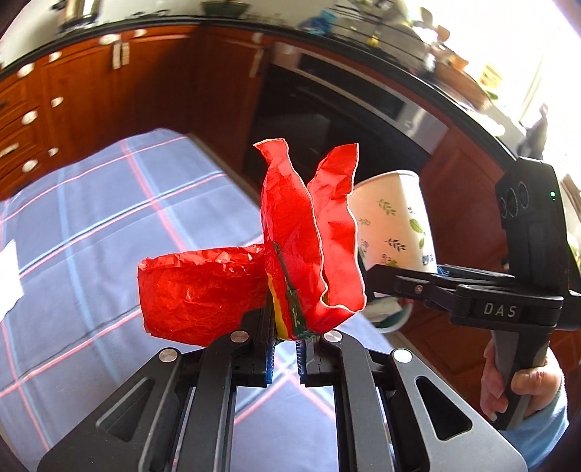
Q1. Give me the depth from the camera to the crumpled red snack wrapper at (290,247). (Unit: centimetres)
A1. 7.1 cm.

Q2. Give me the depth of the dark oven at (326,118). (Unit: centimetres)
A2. 60.3 cm.

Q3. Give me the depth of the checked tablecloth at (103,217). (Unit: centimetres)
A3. 25.9 cm.

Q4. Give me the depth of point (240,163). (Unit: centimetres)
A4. 97.7 cm.

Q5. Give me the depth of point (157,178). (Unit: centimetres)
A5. 33.9 cm.

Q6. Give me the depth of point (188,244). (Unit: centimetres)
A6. 28.3 cm.

